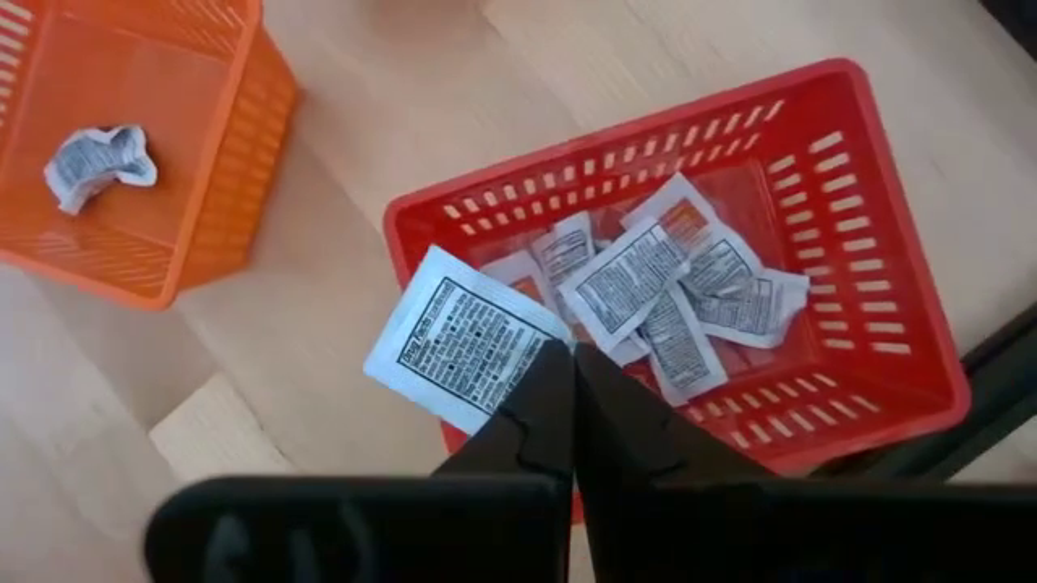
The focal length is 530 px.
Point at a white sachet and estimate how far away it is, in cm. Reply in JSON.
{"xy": [465, 332], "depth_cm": 11.8}
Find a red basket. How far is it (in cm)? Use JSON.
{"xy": [859, 387], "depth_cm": 18.2}
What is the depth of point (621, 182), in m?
0.20
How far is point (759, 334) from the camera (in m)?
0.20
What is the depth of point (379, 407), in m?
0.23
